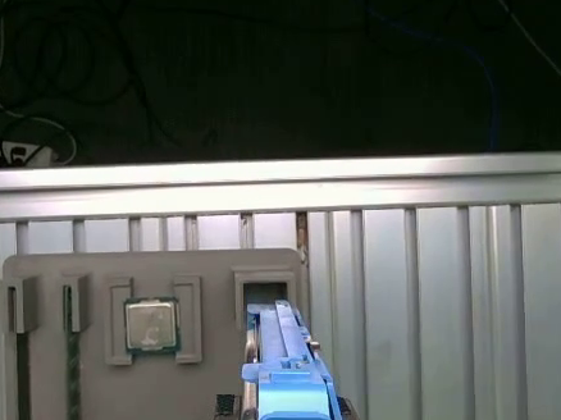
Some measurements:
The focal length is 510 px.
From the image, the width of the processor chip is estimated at 3.5 cm.
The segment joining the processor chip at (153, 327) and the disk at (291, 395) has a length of 23.0 cm.
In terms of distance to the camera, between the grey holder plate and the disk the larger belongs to the grey holder plate.
